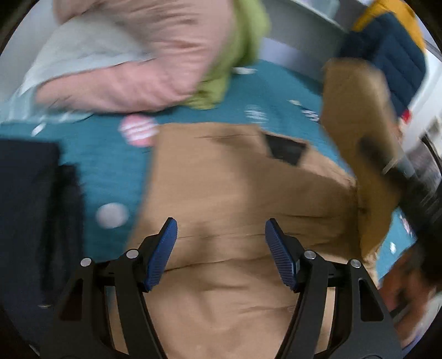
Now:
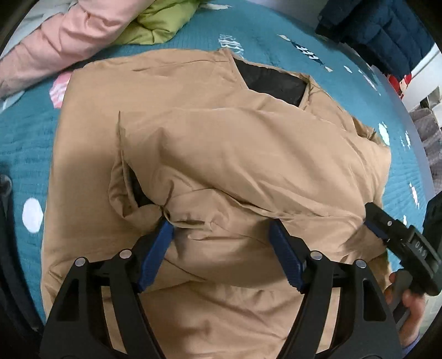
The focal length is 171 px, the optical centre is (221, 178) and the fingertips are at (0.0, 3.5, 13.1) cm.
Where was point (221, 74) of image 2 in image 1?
[252, 145]
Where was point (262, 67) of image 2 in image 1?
[279, 137]
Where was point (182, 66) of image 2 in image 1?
[231, 138]
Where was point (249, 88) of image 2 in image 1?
[269, 154]
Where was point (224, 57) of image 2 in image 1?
[254, 132]
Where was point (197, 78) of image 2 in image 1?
[239, 147]
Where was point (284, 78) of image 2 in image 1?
[292, 144]
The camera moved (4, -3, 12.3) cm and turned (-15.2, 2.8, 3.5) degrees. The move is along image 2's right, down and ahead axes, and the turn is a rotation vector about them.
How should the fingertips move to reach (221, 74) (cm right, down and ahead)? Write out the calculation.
Match in image 1: (252, 145)
Lens distortion: too large to triangulate
Estimated depth ≈ 17.0 cm
Right of the camera ≈ 0.1 cm
Down from the camera ≈ -11.9 cm
From the fingertips = (right, down, depth) − fingertips = (0.1, -11.9, 17.0) − (0.0, 3.5, 13.1) = (0.1, -15.4, 3.9) cm
Between the fingers? no
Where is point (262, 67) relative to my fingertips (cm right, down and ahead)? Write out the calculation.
Match in image 1: (279, 137)
Lens distortion: too large to triangulate
Estimated depth ≈ 21.1 cm
Right of the camera ≈ 6.3 cm
Down from the camera ≈ -16.7 cm
From the fingertips = (right, down, depth) − fingertips = (6.3, -16.7, 21.1) − (0.0, 3.5, 13.1) = (6.3, -20.2, 8.0) cm
Between the fingers? no
